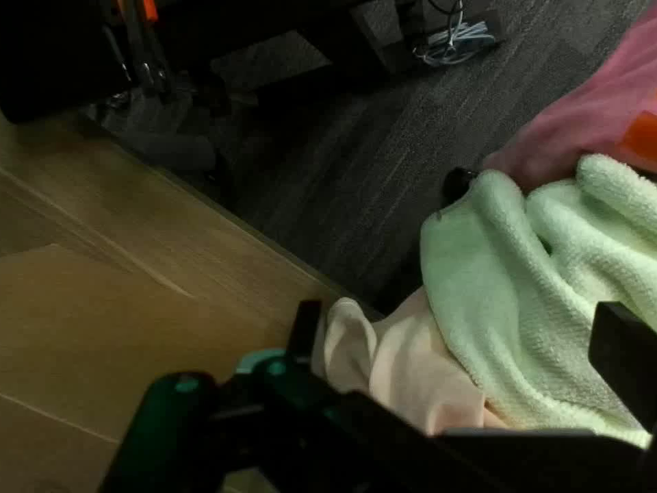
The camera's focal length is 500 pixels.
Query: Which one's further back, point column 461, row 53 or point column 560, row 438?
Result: point column 461, row 53
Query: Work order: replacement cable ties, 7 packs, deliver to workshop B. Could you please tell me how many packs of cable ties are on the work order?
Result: 7 packs
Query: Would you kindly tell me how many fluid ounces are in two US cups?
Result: 16 fluid ounces
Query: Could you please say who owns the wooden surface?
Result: I can't tell from the photo
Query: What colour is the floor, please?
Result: Dark grey
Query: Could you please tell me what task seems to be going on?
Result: Handling cloths with a gripper
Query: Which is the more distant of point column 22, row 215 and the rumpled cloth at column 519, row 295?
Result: point column 22, row 215
